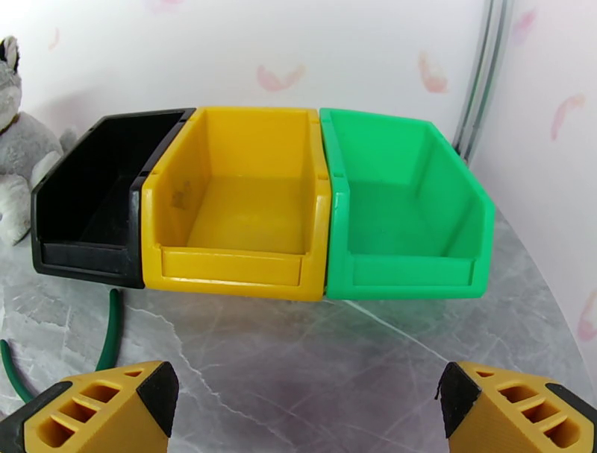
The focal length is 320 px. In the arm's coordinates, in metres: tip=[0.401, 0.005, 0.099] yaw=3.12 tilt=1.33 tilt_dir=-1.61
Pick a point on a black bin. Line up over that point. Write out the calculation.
Black bin: pixel (82, 257)
Where the gripper would land: (298, 435)
Gap right in the picture ≈ -0.164 m
Gap up in the picture ≈ 0.090 m
Picture right, in the arm's axes = (cos(yaw), sin(yaw)) = (cos(3.12), sin(3.12)) = (-1.000, 0.022)
Picture up, in the arm's axes = (-sin(yaw), cos(yaw)) = (-0.022, -1.000)
Move = gap right · picture right + gap up · picture up = -0.164 · (-1.000, 0.022) + 0.090 · (-0.022, -1.000) = (0.162, -0.094) m
Target = tip + move = (0.401, 0.005) + (0.162, -0.094) = (0.563, -0.089) m
Distance to move = √(0.162² + (-0.094)²) = 0.187 m
Lined up before moving (within 0.02 m)? 0.187 ≥ 0.02, so no
